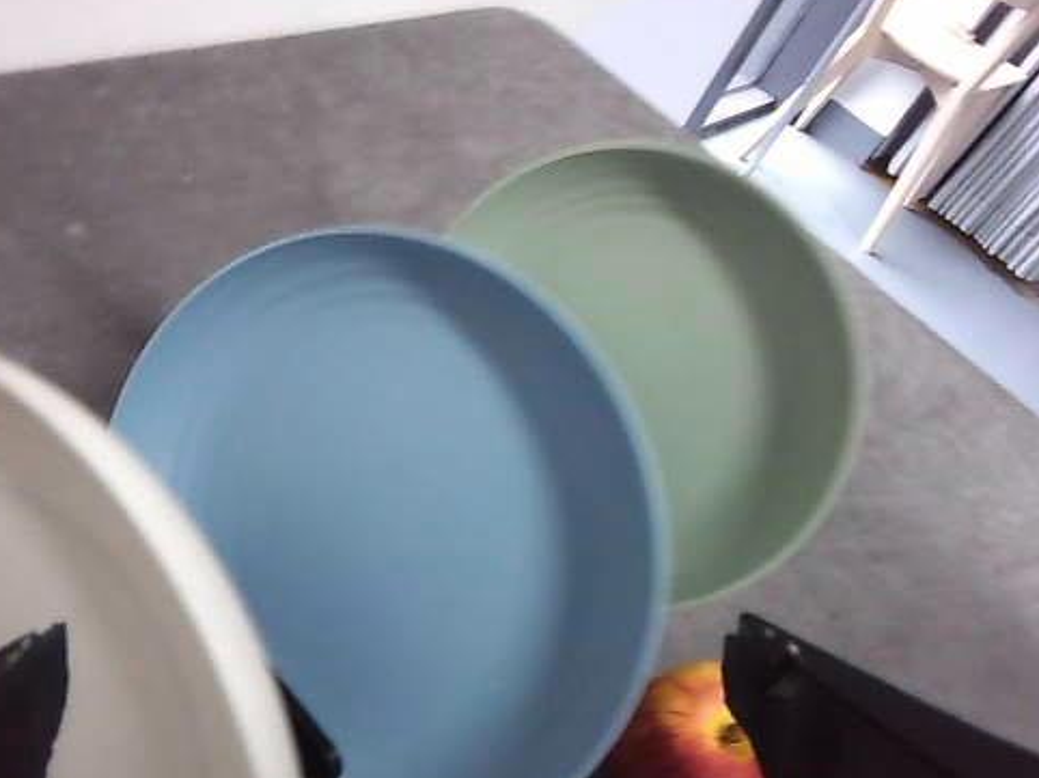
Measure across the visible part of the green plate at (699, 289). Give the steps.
Real size ~ 18.2 cm
Edges: (580, 149), (810, 529)
Size in the image = sqrt((810 - 580)**2 + (529 - 149)**2) = 444 px
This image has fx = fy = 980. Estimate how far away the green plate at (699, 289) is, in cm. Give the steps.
Distance from the camera = focal length * real size / size in the image = 980 * 18.2 / 444 = 40.2 cm
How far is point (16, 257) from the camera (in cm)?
48.1
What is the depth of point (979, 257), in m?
3.037
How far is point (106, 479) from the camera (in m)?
0.173
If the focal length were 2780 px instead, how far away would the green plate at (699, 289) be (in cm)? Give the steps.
Distance from the camera = focal length * real size / size in the image = 2780 * 18.2 / 444 = 114.0 cm
